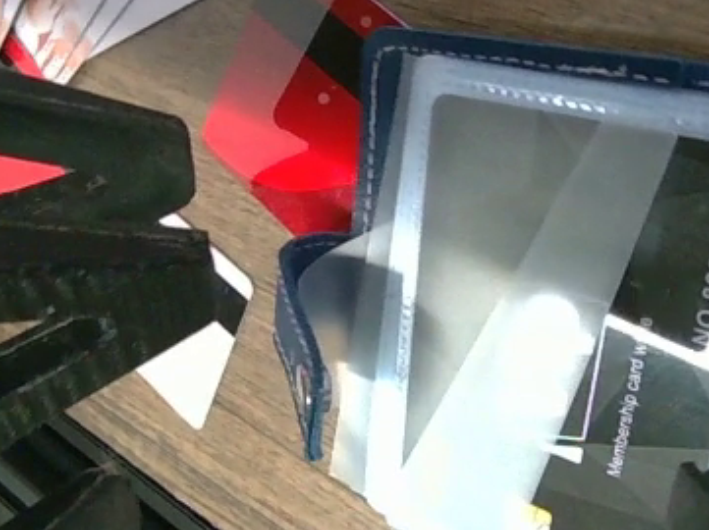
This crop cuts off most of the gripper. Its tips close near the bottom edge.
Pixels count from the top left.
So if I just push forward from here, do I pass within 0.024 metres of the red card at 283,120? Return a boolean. False
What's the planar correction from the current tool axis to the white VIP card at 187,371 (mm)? left by 57, down by 48
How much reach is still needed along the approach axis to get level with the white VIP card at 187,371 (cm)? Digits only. 9.8
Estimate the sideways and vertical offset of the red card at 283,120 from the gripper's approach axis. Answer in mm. left by 26, up by 25
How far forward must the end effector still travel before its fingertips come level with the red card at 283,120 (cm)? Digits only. 8.8
